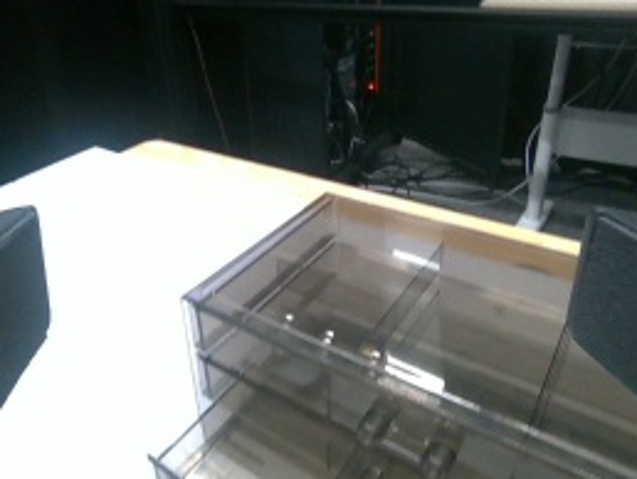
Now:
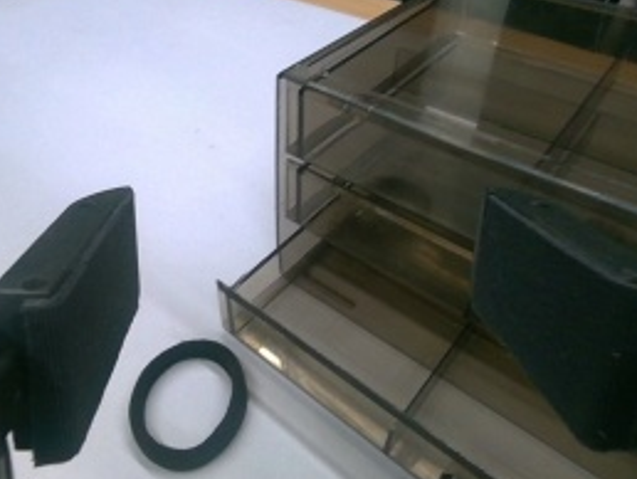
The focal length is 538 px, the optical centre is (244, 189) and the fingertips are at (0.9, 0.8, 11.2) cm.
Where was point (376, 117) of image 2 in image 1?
[247, 328]
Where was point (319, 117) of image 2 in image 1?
[211, 324]
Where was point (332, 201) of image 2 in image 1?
[232, 385]
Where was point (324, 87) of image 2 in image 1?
[211, 305]
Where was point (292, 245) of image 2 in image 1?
[210, 416]
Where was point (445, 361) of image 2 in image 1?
out of view
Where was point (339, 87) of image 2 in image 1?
[222, 305]
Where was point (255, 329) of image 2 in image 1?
out of view
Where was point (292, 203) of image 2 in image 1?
[205, 385]
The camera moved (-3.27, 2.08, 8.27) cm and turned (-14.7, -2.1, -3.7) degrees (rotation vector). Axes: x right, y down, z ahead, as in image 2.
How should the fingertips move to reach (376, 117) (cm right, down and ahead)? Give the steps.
Match in image 1: (247, 328)
Lens distortion: small
With the camera's turn undone = (247, 328) rotated by (14.7, 2.1, 3.7) degrees = (262, 188)
Parallax in x = 262 - 376 = -114 px
Pixels from centre = 262 - 244 = 18 px
Depth = (focal length * move right - pixels from centre * move ahead) / parallax = (538 * (-3.27) - 18 * 8.27) / (-114) = (-1759.26 - 148.86) / (-114) = -1908.12 / (-114) = 16.7 cm
Right of the camera = (x - centre x) * depth / focal length = (376 - 244) * 16.7 / 538 = 4.1 cm
Down from the camera = (y - centre y) * depth / focal length = (117 - 189) * 16.7 / 538 = -2.2 cm
From the fingertips = (right, down, depth) - fingertips = (4.1, -2.2, 16.7) - (0.9, 0.8, 11.2) = (3.2, -3.0, 5.5) cm
Between the fingers? no
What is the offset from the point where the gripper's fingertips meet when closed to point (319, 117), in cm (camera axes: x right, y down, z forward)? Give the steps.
Match in image 1: (211, 324)
Lens distortion: small
With the camera's turn undone = (211, 324) rotated by (14.7, 2.1, 3.7) degrees = (228, 182)
Parallax in x = 228 - 319 = -91 px
Pixels from centre = 228 - 244 = -16 px
Depth = (focal length * move right - pixels from centre * move ahead) / parallax = (538 * (-3.27) - (-16) * 8.27) / (-91) = (-1759.26 - (-132.32)) / (-91) = -1626.94 / (-91) = 17.9 cm
Right of the camera = (x - centre x) * depth / focal length = (319 - 244) * 17.9 / 538 = 2.5 cm
Down from the camera = (y - centre y) * depth / focal length = (117 - 189) * 17.9 / 538 = -2.4 cm
From the fingertips = (right, down, depth) - fingertips = (2.5, -2.4, 17.9) - (0.9, 0.8, 11.2) = (1.6, -3.2, 6.7) cm
Between the fingers? no
